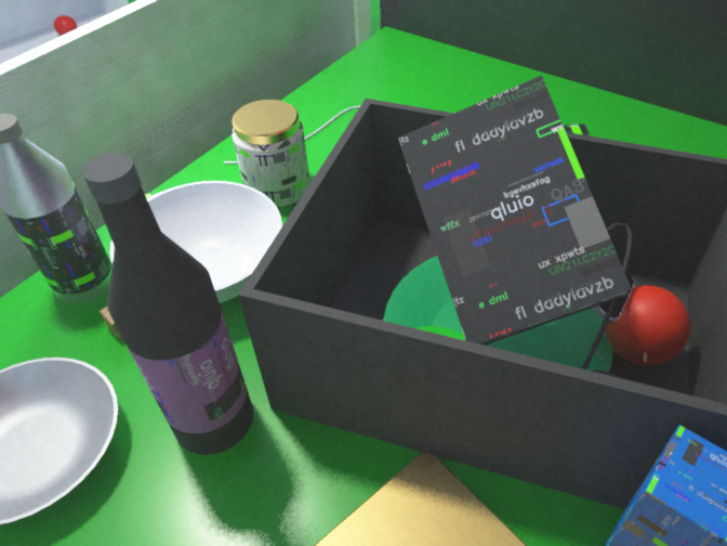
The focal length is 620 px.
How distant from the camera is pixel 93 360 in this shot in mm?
670

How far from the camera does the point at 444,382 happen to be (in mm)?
485

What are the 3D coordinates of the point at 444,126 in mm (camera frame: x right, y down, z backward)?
(70, -127, -537)

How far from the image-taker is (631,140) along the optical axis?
90.0 centimetres

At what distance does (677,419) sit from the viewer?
0.42m

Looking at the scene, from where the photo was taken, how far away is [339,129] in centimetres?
94.5

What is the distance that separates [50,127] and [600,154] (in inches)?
25.84

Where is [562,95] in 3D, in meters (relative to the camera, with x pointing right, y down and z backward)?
(0.321, -0.286, -0.989)

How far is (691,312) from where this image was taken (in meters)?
0.66

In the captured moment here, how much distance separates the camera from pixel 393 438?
1.894 feet

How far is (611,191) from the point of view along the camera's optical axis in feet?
2.13

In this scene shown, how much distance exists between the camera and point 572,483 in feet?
1.73

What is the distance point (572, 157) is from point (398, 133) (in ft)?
0.81

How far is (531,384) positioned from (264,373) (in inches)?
9.64

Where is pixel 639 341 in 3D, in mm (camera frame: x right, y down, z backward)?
(258, 64, -567)

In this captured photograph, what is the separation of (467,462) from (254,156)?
434mm

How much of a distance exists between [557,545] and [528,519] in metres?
0.03

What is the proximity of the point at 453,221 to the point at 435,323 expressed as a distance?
0.18 metres
